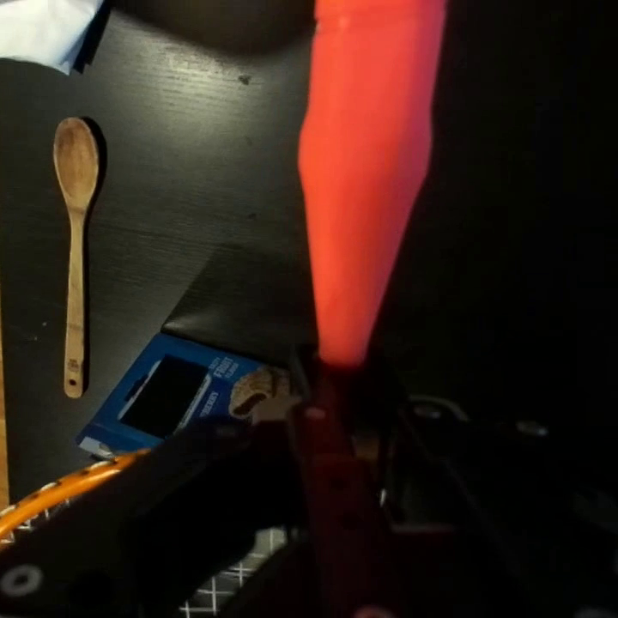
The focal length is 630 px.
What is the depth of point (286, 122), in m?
0.533
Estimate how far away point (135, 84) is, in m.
0.557
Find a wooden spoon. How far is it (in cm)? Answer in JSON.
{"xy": [76, 144], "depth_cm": 58.4}
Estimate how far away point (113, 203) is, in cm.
60.9
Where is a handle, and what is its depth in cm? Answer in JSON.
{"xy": [76, 281], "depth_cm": 64.8}
